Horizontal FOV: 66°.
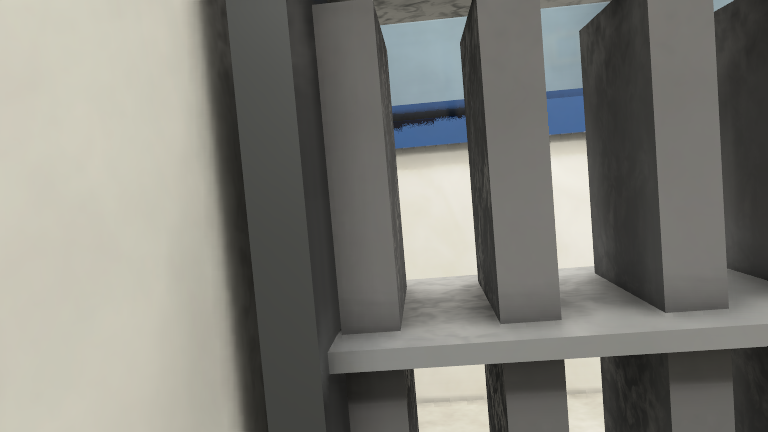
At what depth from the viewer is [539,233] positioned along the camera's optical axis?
58.4 centimetres

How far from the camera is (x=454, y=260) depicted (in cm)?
316.6

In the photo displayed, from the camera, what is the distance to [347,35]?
22.99 inches

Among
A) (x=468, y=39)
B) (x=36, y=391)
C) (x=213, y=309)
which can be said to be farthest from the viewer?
(x=468, y=39)

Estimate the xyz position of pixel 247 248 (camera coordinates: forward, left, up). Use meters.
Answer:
(0.577, 0.132, -0.032)

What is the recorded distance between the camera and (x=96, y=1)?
33.5 centimetres

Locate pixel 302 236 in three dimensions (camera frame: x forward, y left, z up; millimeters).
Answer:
(498, 68, -17)

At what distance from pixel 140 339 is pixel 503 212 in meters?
0.359

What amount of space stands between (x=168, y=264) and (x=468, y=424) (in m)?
2.748

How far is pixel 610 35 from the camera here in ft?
2.218

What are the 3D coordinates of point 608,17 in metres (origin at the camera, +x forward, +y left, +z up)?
(0.678, -0.256, 0.226)

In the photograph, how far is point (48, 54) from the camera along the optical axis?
0.940 ft

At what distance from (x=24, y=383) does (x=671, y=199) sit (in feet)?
1.786

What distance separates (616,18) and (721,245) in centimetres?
26.7

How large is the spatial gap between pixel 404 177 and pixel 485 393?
4.071ft

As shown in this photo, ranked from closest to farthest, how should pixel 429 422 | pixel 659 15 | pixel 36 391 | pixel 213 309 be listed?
pixel 36 391 → pixel 213 309 → pixel 659 15 → pixel 429 422

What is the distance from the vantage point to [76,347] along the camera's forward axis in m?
0.290

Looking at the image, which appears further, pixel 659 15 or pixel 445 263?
pixel 445 263

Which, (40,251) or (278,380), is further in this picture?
(278,380)

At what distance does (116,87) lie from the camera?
0.349 meters

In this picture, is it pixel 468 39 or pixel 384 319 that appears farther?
pixel 468 39

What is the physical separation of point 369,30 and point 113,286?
0.362 meters

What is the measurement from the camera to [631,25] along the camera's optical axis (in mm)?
609
